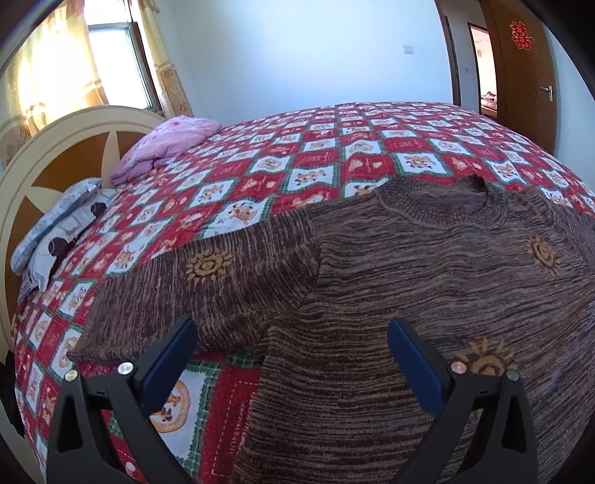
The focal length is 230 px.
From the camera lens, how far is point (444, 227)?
0.18 meters

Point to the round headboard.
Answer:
(55, 149)

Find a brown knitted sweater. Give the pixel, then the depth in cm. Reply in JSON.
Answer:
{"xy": [428, 279], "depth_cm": 15.4}

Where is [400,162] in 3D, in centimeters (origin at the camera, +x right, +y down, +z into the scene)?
(17.9, -15.0, 32.3)

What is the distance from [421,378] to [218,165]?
574 millimetres

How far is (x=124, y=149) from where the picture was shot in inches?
38.74

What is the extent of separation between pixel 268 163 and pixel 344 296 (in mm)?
375

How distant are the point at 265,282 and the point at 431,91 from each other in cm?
241.7

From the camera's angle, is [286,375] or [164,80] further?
[164,80]

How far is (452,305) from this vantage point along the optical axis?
5.10 inches

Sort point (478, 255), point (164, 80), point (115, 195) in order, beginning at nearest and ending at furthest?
point (478, 255) < point (115, 195) < point (164, 80)

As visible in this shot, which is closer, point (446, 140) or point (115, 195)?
point (446, 140)

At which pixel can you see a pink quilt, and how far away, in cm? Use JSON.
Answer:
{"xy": [167, 143], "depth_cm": 86.9}

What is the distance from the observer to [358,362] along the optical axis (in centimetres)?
12.7

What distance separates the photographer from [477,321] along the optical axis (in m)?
0.11

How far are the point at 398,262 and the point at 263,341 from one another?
12.5 centimetres

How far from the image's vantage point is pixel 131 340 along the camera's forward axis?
17.2 cm

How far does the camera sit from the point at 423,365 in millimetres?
68

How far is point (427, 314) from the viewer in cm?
13.2

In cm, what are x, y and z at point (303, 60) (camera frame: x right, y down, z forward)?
(10.7, -171.9, 148.2)

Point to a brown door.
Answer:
(520, 75)
